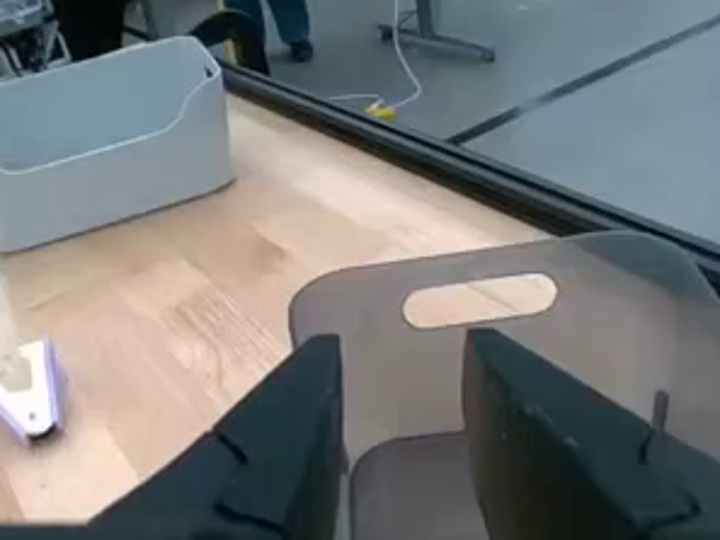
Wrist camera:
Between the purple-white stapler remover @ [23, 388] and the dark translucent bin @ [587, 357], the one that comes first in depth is the dark translucent bin.
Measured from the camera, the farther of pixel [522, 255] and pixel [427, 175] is pixel [427, 175].
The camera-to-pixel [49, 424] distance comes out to 35.6 centimeters.
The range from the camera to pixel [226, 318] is 42.1 centimeters.
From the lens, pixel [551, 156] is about 231.2 centimeters away.
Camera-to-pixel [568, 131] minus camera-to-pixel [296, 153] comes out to 184.7 centimeters.
